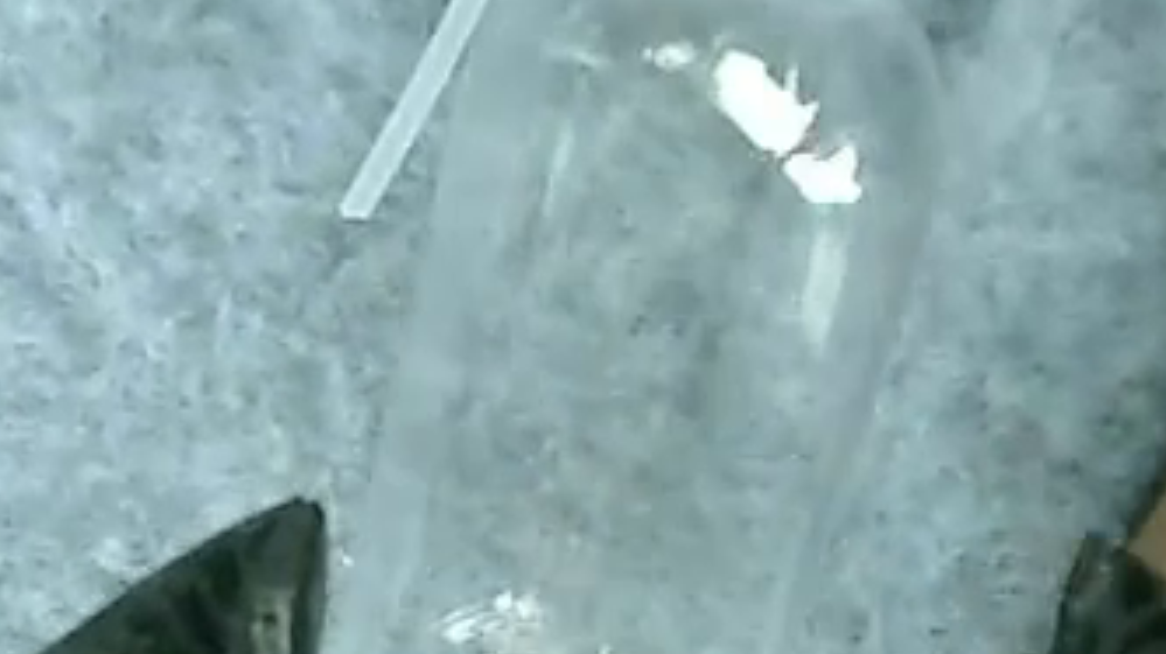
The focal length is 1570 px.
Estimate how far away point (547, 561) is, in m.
0.167
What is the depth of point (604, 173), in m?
0.153
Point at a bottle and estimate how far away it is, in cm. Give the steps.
Pixel: (695, 120)
Opposite edges: (411, 321), (860, 433)
Size in the image = sqrt((860 - 411)^2 + (433 - 321)^2) = 463 px
Physical size ≈ 4.8 cm
Distance = focal length * physical size / size in the image = 1570 * 4.8 / 463 = 16.3 cm
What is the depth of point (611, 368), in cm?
16.0
